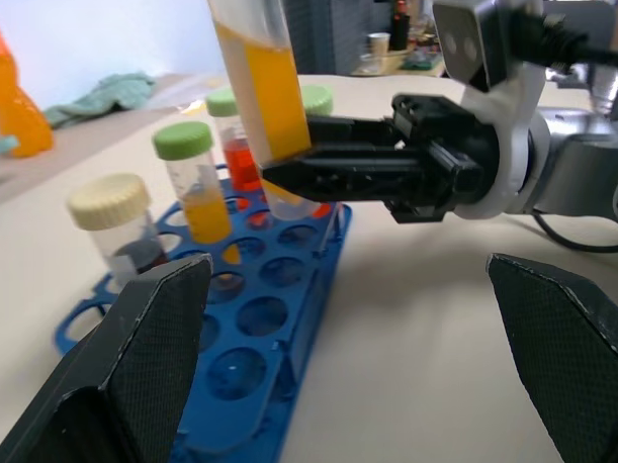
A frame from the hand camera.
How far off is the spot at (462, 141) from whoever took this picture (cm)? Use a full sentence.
Relative to the camera, the spot at (462, 141) sits at a depth of 19.4 centimeters.
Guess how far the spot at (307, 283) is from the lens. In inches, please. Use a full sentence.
The distance between the lens and the spot at (307, 283) is 8.9 inches.
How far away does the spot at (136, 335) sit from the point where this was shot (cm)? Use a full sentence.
The spot at (136, 335) has a depth from the camera of 6.4 centimeters.
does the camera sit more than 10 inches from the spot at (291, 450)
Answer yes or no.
no
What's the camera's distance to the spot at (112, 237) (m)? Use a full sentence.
The spot at (112, 237) lies at roughly 0.183 meters from the camera.
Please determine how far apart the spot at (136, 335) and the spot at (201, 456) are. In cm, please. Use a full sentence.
Taking depth into account, the spot at (136, 335) and the spot at (201, 456) are 12.1 centimeters apart.
